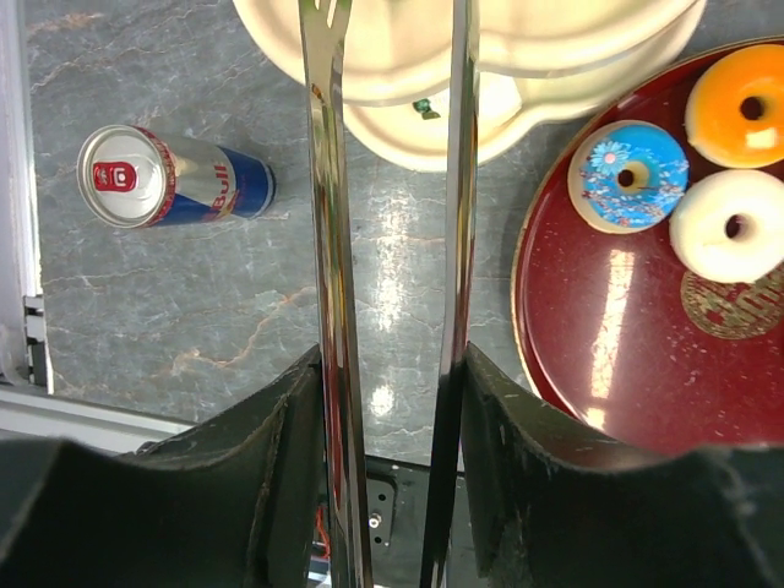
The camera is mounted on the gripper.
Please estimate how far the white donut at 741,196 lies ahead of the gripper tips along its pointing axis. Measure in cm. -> 14.7 cm
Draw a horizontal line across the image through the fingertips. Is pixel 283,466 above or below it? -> Below
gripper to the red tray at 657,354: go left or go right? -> Right
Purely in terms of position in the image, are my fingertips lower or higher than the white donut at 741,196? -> Lower
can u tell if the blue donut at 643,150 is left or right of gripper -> Right
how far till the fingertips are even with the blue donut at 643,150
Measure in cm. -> 17.0 cm
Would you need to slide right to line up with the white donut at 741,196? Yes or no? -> Yes
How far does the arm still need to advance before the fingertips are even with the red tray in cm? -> 10.4 cm
